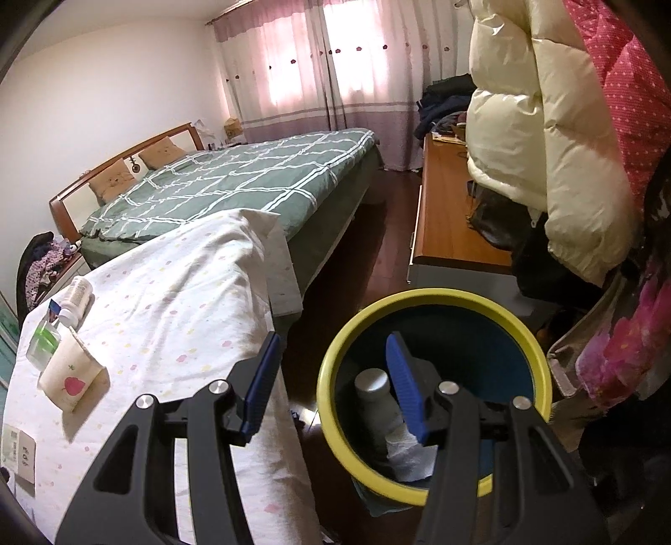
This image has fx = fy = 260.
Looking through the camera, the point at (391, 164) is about 257.8 cm away.
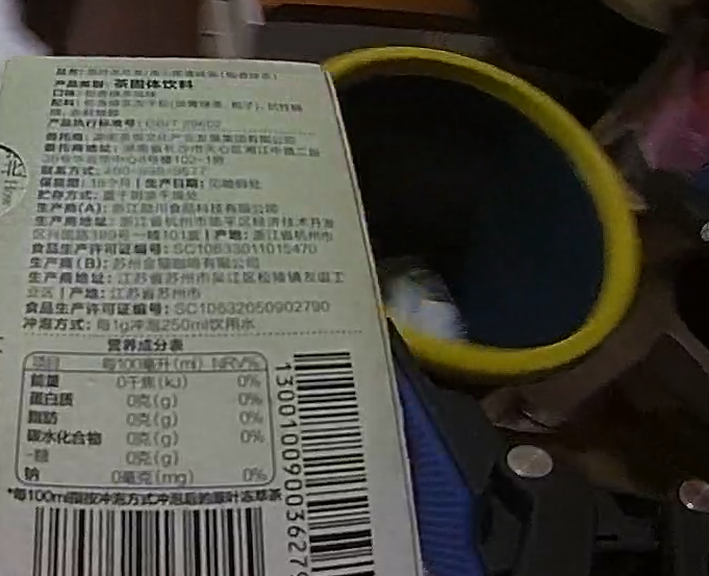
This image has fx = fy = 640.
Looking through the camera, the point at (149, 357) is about 9.4 cm away.
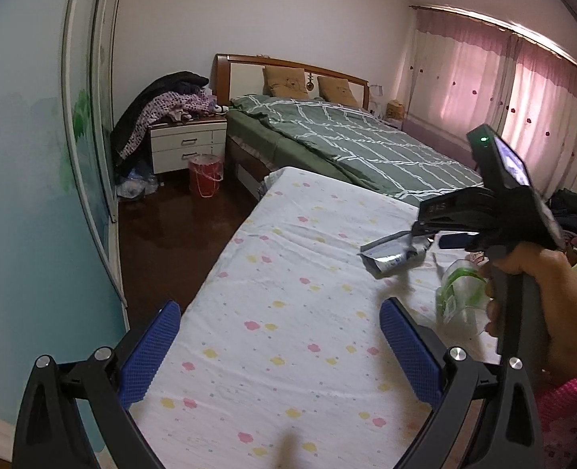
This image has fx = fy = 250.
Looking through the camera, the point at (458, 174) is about 149.1 cm away.
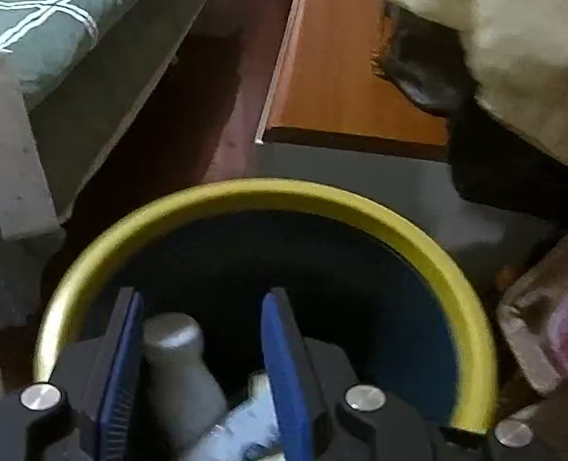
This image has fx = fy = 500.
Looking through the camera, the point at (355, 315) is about 34.5 cm away.
